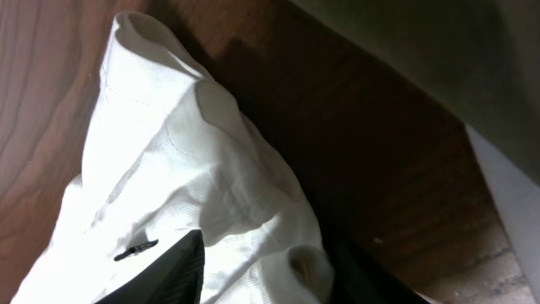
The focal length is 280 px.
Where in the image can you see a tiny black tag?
(132, 249)

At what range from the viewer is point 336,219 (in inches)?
3.69

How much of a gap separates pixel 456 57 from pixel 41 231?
301 mm

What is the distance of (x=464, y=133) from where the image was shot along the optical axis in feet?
0.227

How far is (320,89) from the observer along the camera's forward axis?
0.275 feet

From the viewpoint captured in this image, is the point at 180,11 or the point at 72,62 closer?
the point at 180,11

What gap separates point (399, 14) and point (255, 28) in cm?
4.2

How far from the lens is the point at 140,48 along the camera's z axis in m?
0.093

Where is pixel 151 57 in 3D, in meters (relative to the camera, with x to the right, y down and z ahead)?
(-0.040, -0.031, 0.093)

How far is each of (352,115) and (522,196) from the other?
0.043 metres

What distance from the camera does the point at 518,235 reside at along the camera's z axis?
0.067 metres

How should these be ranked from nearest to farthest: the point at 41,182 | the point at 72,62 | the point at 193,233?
the point at 193,233 → the point at 72,62 → the point at 41,182

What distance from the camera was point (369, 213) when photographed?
0.286 feet

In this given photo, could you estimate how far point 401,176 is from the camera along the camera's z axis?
0.079 metres

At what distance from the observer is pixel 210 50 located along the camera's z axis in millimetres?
99

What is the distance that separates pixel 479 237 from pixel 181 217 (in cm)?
9.5

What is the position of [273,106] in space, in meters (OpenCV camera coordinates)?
(0.001, -0.015, 0.093)

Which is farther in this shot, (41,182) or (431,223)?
(41,182)
